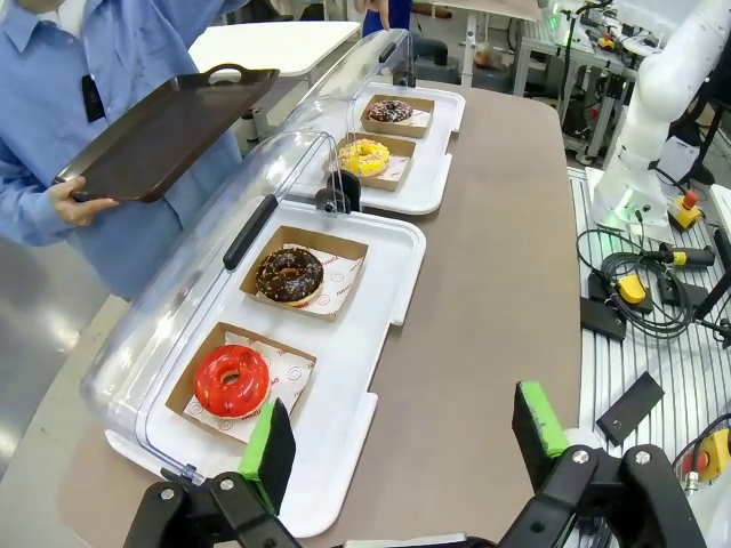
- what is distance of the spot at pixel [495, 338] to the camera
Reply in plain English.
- Roughly 52.1 centimetres from the viewpoint.
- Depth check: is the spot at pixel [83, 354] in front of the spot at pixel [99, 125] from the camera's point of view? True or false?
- false
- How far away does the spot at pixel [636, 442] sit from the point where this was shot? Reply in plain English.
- Somewhere near 54.4 centimetres.
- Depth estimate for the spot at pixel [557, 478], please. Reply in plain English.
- 8.0 centimetres, roughly.
